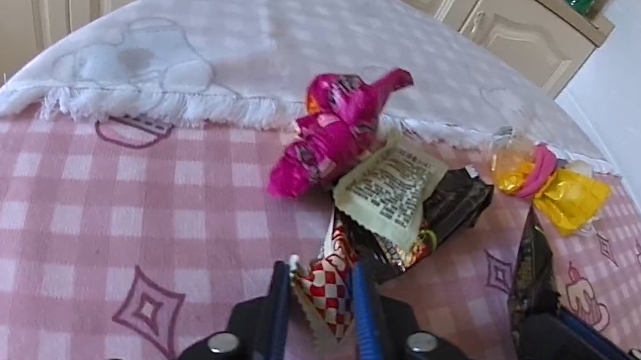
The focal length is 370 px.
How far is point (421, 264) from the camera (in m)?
0.15
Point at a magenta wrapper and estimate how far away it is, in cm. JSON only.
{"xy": [333, 135], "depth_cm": 14.1}
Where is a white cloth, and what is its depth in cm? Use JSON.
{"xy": [256, 46], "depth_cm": 21.1}
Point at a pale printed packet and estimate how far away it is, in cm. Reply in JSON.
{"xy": [390, 194], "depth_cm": 14.9}
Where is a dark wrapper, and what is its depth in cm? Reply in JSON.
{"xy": [455, 209], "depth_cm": 15.7}
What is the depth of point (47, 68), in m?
0.15
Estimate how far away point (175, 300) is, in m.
0.11
